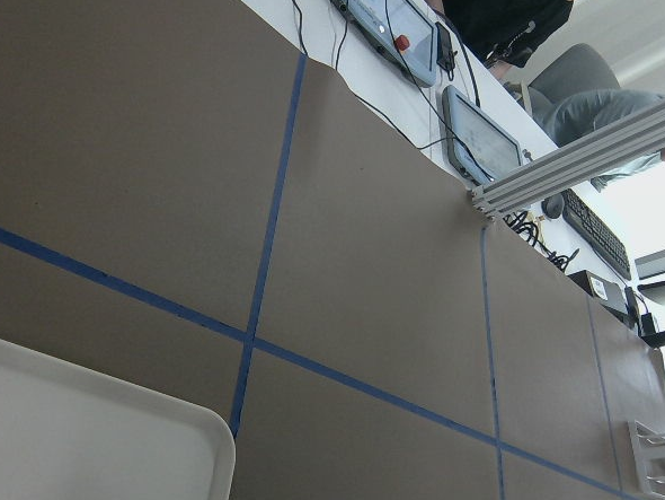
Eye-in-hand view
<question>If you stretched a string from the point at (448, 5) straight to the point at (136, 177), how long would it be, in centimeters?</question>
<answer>~163.9 centimeters</answer>
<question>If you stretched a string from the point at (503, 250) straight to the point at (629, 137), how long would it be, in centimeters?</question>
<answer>~26.2 centimeters</answer>
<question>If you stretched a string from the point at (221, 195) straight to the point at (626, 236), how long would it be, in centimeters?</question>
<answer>~182.0 centimeters</answer>
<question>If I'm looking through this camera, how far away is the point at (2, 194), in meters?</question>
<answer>~0.358 meters</answer>
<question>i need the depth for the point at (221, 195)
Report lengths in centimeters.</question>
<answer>~49.6 centimeters</answer>
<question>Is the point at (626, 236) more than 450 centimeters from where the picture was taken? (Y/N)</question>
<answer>N</answer>
